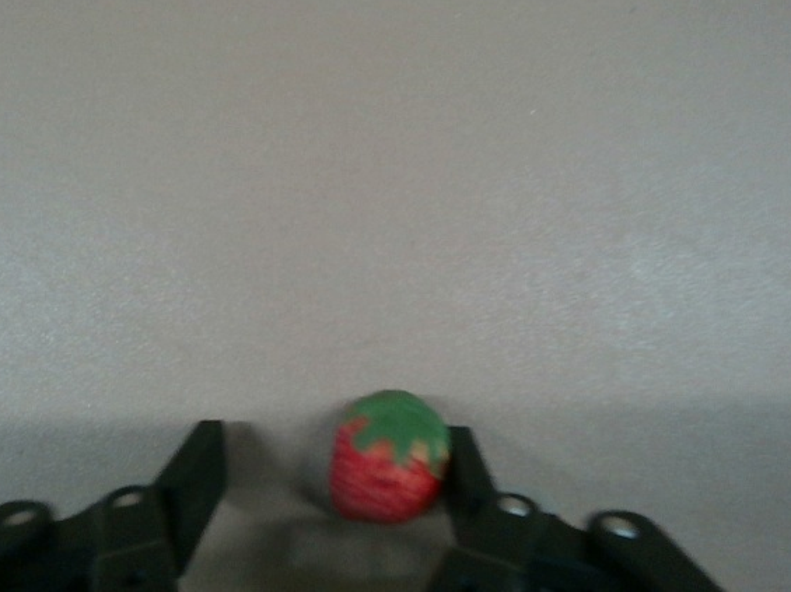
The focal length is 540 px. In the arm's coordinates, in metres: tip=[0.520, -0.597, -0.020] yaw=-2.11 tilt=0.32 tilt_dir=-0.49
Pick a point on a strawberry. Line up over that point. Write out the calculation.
Strawberry: pixel (392, 441)
Where the gripper would land: (332, 467)
Error right in the image: about 0.018 m
Error up in the image: about 0.011 m
Image right, in the arm's axes = (cos(yaw), sin(yaw)) = (cos(-2.11), sin(-2.11)) = (-0.513, -0.858)
Image up, in the arm's axes = (-sin(yaw), cos(yaw)) = (0.858, -0.513)
Move = error right * image right + error up * image up = 0.018 * (-0.513, -0.858) + 0.011 * (0.858, -0.513) = (0.000, -0.021) m
Goal = tip + move = (0.520, -0.597) + (0.000, -0.021) = (0.520, -0.618) m
Distance to move = sqrt(0.000^2 + (-0.021)^2) = 0.021 m
Lined up before the move (within 0.02 m)? 0.021 >= 0.02, so no
